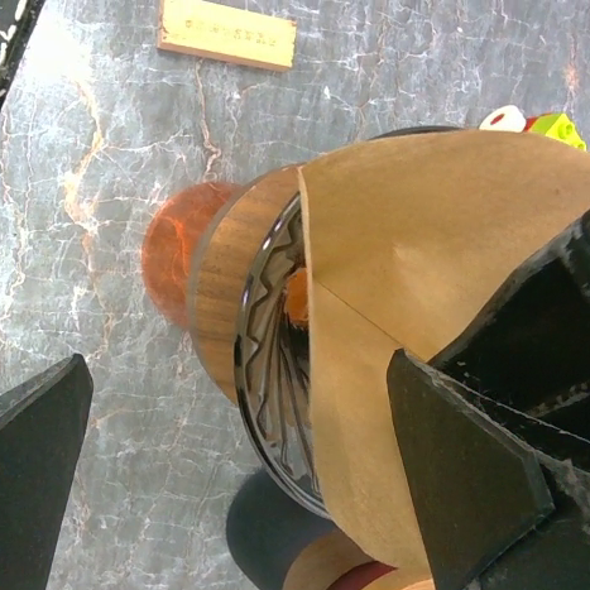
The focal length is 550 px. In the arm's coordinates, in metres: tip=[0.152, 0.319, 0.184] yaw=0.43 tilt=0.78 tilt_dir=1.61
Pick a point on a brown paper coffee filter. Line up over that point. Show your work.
Brown paper coffee filter: pixel (433, 209)
Where the gripper would land: (202, 338)
Error right in the picture ≈ 0.052 m
Error up in the picture ≈ 0.042 m
Picture right, in the arm's axes = (cos(yaw), sin(yaw)) = (cos(0.43), sin(0.43)) = (0.909, 0.417)
Picture up, in the arm's axes = (-sin(yaw), cos(yaw)) = (-0.417, 0.909)
Move = error right * picture right + error up * picture up = 0.052 * (0.909, 0.417) + 0.042 * (-0.417, 0.909) = (0.030, 0.060) m
Target = tip + move = (0.152, 0.319) + (0.030, 0.060) = (0.182, 0.379) m
Length of the move = sqrt(0.030^2 + 0.060^2) = 0.067 m
Lined up already (within 0.02 m)? 0.067 >= 0.02, so no
